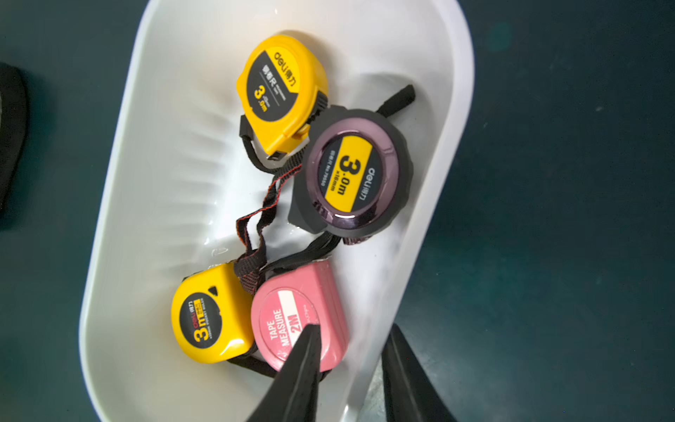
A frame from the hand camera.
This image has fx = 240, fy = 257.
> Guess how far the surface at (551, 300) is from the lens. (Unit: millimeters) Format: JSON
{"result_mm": 124}
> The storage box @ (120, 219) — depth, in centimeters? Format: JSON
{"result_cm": 14.6}
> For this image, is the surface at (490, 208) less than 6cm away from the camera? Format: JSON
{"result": false}
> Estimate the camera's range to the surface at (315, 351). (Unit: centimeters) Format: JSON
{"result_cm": 9.2}
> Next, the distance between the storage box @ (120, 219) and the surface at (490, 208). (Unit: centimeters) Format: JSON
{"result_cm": 22.0}
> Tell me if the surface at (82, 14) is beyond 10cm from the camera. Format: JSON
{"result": true}
